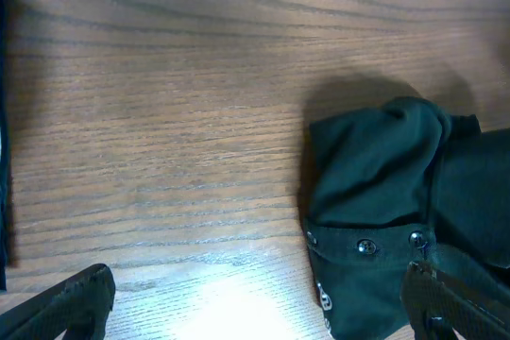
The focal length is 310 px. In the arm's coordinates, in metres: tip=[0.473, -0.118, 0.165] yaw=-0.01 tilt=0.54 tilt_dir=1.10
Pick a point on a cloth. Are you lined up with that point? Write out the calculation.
Cloth: at (433, 193)
Going straight down, the gripper lands at: (205, 213)
Offset right in the image ≈ 0.177 m
Offset up in the image ≈ 0.020 m
Image right, in the arm's axes = (cos(yaw), sin(yaw)) = (cos(-0.01), sin(-0.01)) = (1.000, -0.010)
Image up, in the arm's axes = (-sin(yaw), cos(yaw)) = (0.010, 1.000)
Move = offset right × image right + offset up × image up = 0.177 × (1.000, -0.010) + 0.020 × (0.010, 1.000) = (0.177, 0.018) m
Target = tip + move = (0.473, -0.118) + (0.177, 0.018) = (0.650, -0.100) m
Length of the move = √(0.177² + 0.018²) = 0.178 m
Lined up (within 0.02 m)? 0.178 ≥ 0.02, so no
